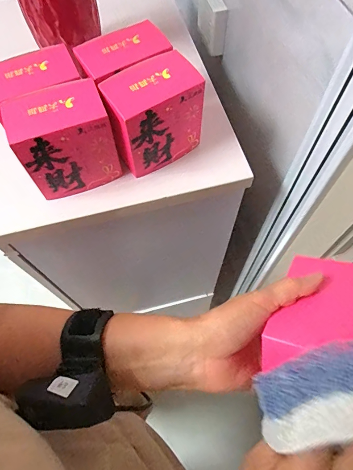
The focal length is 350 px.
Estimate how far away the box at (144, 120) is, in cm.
42.6
